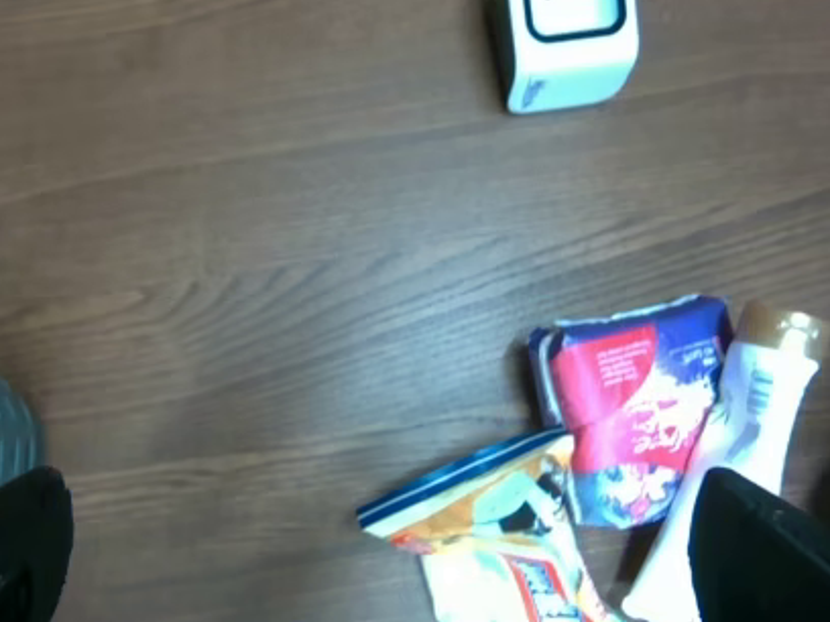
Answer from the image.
Can you tell me the distance from the gripper's fingers to the gold cap? Approximately 37.4 centimetres
